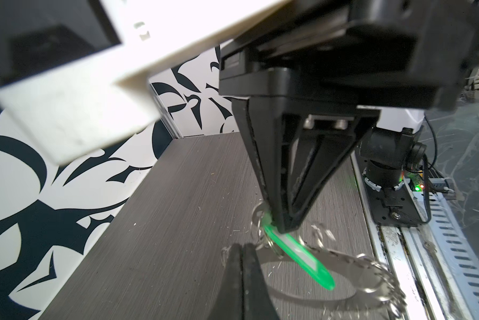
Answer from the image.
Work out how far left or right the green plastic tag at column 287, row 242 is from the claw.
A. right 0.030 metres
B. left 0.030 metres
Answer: A
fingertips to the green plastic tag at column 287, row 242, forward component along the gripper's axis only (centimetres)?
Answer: 1.5 centimetres.
